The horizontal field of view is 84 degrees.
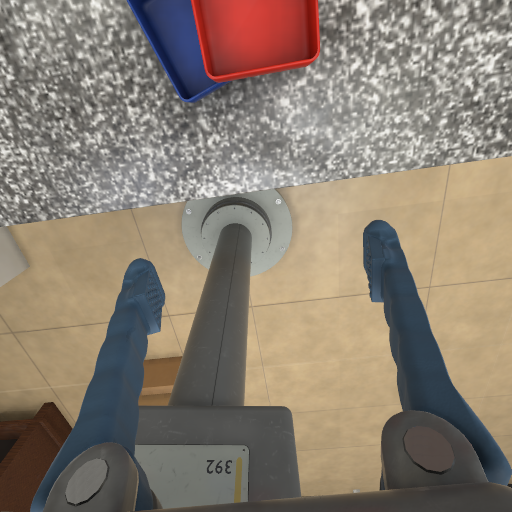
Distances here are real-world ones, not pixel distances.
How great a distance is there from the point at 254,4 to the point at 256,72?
7.5 cm

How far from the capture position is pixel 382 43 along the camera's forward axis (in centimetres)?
35.8

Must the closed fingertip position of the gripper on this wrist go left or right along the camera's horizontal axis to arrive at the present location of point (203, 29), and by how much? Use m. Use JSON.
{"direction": "left", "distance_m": 0.058}

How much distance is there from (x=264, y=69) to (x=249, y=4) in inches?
3.04

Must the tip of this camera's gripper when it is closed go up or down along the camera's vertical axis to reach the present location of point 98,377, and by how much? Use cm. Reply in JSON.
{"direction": "down", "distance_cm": 3.9}

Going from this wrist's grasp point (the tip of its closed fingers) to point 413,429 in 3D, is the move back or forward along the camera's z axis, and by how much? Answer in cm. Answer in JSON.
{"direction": "back", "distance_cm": 11.4}

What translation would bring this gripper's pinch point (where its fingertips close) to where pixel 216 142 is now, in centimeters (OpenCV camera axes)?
(-5.9, -16.9, 23.7)

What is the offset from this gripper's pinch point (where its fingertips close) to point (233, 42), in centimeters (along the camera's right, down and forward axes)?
(-2.7, -24.4, 14.3)

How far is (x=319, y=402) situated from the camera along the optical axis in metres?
2.044

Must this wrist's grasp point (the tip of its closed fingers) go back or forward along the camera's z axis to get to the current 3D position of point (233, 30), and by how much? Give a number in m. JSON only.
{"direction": "forward", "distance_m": 0.138}

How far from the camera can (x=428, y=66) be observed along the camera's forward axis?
14.54 inches

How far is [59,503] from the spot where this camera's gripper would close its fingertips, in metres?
0.133

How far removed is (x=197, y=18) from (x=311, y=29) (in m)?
0.119

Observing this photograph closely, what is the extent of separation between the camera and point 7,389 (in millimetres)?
2001

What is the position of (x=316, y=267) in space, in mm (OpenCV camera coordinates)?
(326, 62, 1531)

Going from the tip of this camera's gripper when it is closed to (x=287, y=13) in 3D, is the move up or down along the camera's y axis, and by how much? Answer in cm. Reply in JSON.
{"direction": "up", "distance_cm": 26.6}

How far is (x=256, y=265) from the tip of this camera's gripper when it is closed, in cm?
129.9

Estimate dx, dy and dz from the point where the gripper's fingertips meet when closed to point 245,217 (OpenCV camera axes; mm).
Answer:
(-48, -174, 1079)

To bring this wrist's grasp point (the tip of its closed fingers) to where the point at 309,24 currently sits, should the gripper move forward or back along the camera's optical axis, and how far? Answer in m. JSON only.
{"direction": "forward", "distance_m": 0.131}

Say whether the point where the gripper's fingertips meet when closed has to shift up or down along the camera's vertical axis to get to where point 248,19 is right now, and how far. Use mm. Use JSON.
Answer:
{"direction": "up", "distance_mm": 262}
